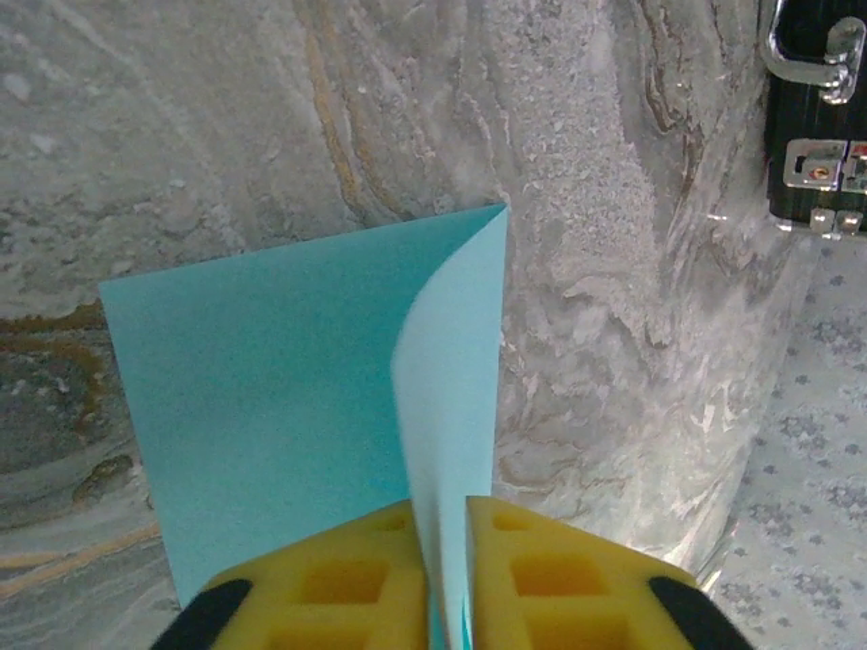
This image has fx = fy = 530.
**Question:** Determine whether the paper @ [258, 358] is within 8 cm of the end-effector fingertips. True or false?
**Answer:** True.

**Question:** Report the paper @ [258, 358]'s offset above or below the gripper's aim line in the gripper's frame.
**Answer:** Up: 2.4 cm.

